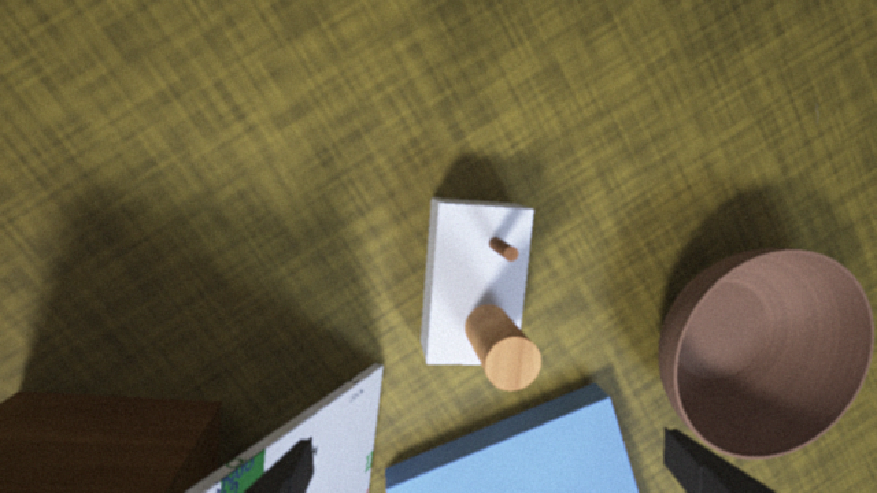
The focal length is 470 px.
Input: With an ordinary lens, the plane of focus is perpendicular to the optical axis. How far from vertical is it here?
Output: Roughly 77 deg.
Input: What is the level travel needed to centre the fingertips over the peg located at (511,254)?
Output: Roughly 4.8 centimetres.
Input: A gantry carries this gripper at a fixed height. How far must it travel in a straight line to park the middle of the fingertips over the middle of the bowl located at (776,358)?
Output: Roughly 17.5 centimetres.
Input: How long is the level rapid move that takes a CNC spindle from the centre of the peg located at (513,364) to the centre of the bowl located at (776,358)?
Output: Roughly 15.1 centimetres.
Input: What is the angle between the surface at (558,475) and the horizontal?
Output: Roughly 0 deg.
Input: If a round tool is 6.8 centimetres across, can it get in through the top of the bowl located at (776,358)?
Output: Yes.
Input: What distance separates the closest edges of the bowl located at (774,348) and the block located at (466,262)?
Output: Roughly 7.7 centimetres.
